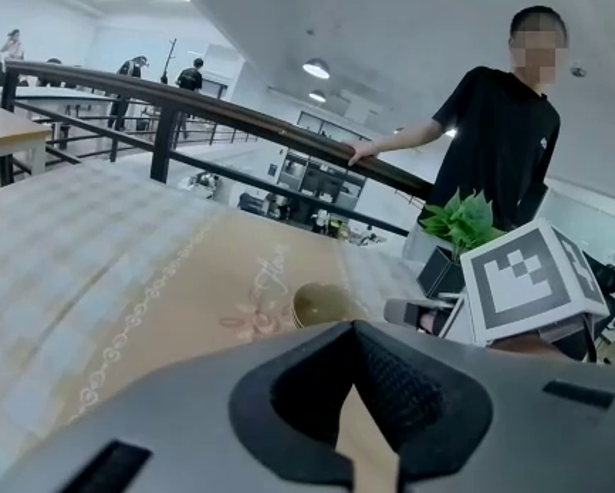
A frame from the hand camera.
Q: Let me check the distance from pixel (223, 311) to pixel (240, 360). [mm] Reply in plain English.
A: In the real scene, pixel (223, 311) and pixel (240, 360) are separated by 245mm, point to point.
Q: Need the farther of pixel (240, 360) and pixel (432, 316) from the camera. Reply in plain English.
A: Of pixel (240, 360) and pixel (432, 316), the camera is farther from pixel (432, 316).
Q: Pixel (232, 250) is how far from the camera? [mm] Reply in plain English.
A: The camera sees pixel (232, 250) at a depth of 424mm.
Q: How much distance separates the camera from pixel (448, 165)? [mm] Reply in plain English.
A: The distance between the lens and pixel (448, 165) is 619mm.
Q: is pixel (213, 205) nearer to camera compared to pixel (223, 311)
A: no
